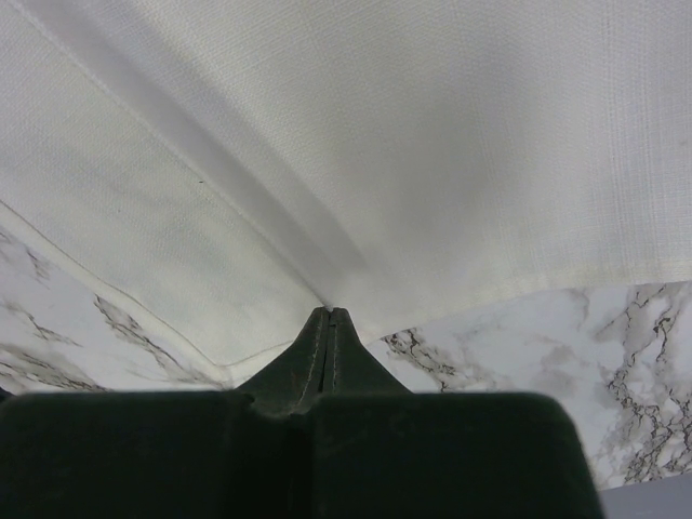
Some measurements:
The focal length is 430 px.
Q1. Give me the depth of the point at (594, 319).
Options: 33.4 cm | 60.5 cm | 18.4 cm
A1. 18.4 cm

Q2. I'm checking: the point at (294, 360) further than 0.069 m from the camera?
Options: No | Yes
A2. Yes

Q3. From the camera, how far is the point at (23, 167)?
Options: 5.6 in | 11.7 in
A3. 5.6 in

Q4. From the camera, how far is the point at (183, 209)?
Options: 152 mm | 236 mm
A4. 152 mm

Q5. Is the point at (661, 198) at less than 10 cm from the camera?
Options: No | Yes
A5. No

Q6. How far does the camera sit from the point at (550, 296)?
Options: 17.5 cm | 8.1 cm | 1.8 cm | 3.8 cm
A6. 17.5 cm

